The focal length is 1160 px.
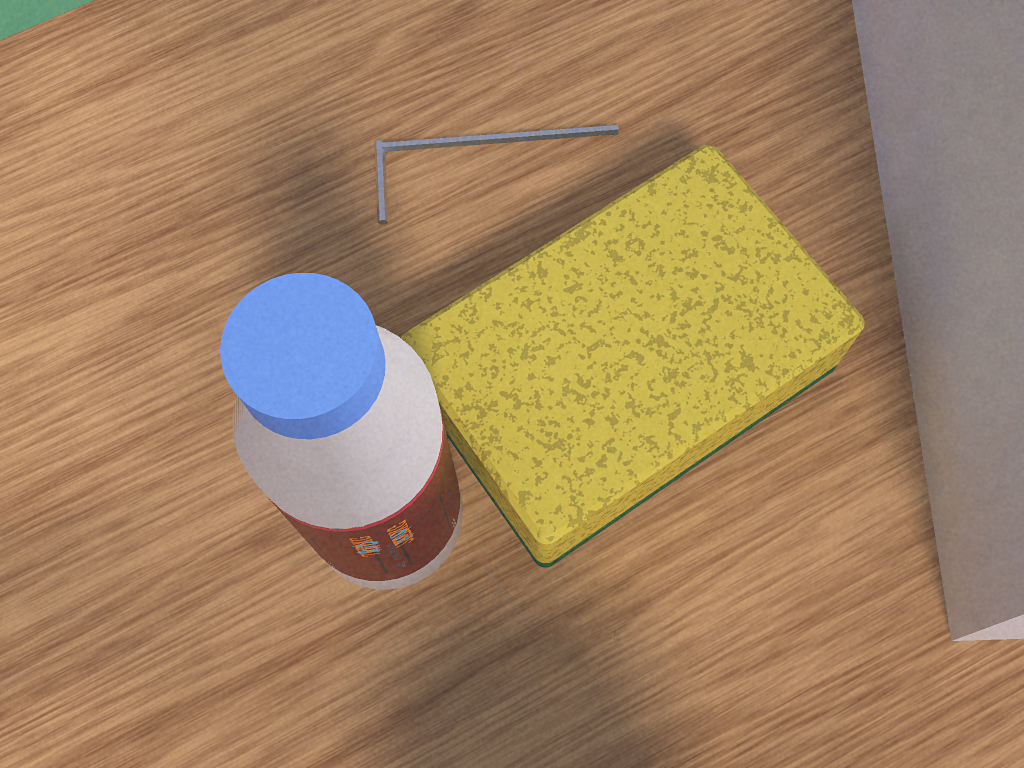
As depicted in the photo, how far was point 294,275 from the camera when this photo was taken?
22.5 centimetres

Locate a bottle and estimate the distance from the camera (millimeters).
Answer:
(342, 430), 228 millimeters

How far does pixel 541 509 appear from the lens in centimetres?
31.4

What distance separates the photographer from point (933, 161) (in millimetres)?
338

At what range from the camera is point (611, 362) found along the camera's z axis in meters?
0.328

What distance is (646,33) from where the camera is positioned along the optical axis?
40.9 centimetres

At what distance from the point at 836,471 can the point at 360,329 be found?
18.9cm

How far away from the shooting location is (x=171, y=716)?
0.333m

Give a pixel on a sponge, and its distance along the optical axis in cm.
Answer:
(630, 351), 32.9 cm

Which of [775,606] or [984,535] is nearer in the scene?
[984,535]

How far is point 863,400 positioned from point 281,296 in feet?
0.684

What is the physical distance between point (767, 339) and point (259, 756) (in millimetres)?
187

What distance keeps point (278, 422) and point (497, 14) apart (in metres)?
0.242

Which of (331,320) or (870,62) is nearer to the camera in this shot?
(331,320)

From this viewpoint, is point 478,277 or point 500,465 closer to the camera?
point 500,465

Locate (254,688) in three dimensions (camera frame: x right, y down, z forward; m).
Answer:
(-0.075, 0.088, 0.336)

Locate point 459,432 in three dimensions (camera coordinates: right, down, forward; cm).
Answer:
(-1.5, 1.4, 32.6)

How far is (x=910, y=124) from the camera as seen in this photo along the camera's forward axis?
1.168ft

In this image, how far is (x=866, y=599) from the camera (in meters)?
0.341
